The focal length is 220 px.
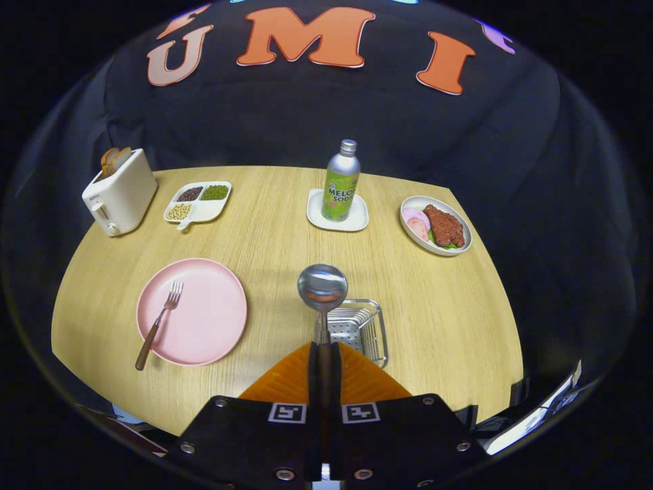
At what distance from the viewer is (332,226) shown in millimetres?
460

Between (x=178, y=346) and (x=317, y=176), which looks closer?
(x=178, y=346)

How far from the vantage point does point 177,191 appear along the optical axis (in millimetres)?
501

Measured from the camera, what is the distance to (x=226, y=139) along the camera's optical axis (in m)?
0.60

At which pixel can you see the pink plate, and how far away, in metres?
[204, 320], 0.293 metres

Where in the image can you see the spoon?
(323,289)

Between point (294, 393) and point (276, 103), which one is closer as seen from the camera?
point (294, 393)

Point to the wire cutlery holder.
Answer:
(369,326)

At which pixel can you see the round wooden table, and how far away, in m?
(449, 320), 0.337 m

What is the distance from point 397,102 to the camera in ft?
1.58

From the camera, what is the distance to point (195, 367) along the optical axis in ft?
0.78

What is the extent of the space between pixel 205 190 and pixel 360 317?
485mm

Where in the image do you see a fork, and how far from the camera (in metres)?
(149, 342), 0.217 metres

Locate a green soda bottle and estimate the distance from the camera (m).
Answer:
[341, 181], 0.382 m

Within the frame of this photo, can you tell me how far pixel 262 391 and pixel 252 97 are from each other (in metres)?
0.72

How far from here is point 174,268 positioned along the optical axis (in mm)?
326

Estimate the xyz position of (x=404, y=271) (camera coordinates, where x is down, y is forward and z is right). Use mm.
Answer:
(58, 407, 150)

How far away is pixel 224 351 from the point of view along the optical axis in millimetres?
260

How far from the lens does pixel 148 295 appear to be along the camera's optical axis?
0.28 metres

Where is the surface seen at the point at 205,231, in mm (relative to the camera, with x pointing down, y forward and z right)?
(-36, 423, -255)

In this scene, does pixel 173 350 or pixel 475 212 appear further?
pixel 475 212

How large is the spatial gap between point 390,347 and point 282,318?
0.17m

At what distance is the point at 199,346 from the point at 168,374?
3.44 inches
